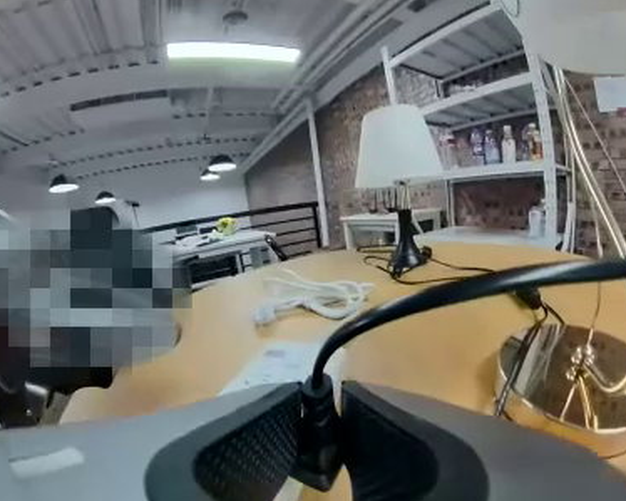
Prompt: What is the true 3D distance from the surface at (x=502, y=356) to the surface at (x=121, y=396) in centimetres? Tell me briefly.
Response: Roughly 38.9 cm in a straight line.

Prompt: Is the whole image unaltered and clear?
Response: No, an area at left is pixelated.

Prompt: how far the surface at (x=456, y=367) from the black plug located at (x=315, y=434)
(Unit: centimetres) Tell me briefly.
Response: Close to 17.3 cm.

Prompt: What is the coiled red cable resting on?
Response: The coiled cable is white, not red, and it rests on a wooden-coloured tabletop.

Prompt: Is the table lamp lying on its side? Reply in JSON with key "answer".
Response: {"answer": "no"}

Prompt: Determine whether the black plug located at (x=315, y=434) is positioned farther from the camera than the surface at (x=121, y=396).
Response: no

